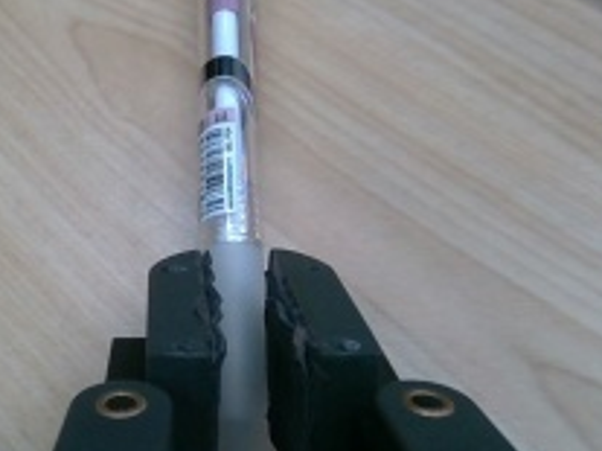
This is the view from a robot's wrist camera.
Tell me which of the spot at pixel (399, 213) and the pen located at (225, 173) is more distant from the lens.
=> The spot at pixel (399, 213)
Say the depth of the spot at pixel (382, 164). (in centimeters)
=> 14.0 cm
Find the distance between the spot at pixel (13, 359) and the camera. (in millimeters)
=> 109 mm
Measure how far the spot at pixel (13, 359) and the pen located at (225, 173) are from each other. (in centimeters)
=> 5.3 cm
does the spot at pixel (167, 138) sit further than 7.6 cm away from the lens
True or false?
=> True
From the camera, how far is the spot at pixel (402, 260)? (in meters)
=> 0.128 m
